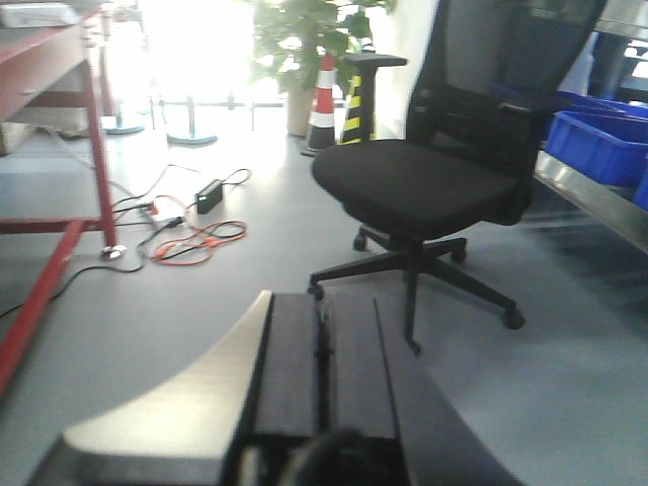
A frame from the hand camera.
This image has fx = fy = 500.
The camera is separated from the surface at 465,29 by 163.7cm.
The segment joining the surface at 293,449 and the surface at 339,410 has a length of 0.9cm.
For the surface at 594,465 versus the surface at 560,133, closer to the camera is the surface at 594,465.
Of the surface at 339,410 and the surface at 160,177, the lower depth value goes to the surface at 339,410.
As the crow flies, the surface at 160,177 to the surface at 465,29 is 156.2cm.
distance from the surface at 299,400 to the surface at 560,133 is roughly 191.8cm
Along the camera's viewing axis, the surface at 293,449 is 7.4cm out.
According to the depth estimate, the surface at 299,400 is 8.1cm from the camera.
